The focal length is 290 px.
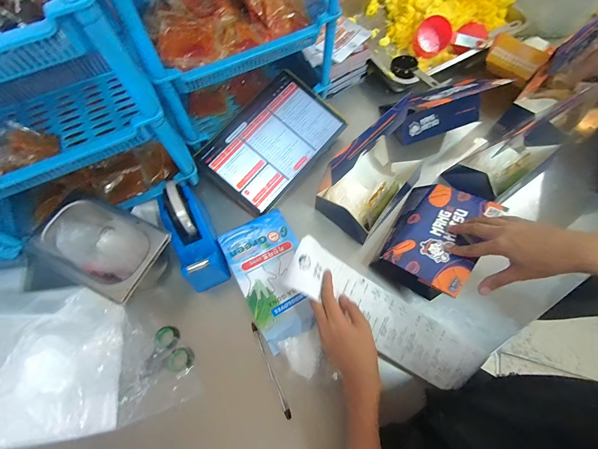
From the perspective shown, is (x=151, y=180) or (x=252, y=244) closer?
(x=252, y=244)

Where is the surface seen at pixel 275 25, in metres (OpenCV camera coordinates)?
(-0.038, -0.326, 0.476)

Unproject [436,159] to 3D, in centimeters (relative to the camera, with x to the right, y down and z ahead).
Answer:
(27.3, -12.9, 57.8)

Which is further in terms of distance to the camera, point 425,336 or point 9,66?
point 425,336

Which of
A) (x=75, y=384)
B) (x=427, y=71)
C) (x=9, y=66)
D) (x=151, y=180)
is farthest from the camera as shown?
(x=427, y=71)

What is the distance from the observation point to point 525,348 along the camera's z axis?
1199 mm

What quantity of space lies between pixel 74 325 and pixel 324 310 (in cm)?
36.1

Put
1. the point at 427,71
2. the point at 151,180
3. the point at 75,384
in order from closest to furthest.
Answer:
the point at 75,384, the point at 151,180, the point at 427,71

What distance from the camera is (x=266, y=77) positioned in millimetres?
630

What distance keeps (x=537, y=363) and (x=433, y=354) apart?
3.765ft

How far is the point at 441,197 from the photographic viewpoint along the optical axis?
47.1 cm

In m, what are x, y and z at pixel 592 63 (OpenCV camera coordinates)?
(0.541, -0.297, 0.536)

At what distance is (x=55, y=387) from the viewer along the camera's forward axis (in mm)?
390

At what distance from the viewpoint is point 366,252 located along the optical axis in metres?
0.494

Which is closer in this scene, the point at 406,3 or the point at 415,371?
the point at 415,371

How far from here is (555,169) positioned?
1.829 feet

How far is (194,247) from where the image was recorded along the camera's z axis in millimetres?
450

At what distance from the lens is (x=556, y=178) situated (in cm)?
55.6

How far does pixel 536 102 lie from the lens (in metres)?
0.553

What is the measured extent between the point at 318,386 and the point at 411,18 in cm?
77.7

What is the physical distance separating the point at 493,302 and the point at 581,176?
0.319 metres

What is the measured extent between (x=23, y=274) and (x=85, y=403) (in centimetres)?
25.2

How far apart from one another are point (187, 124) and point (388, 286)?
427 mm
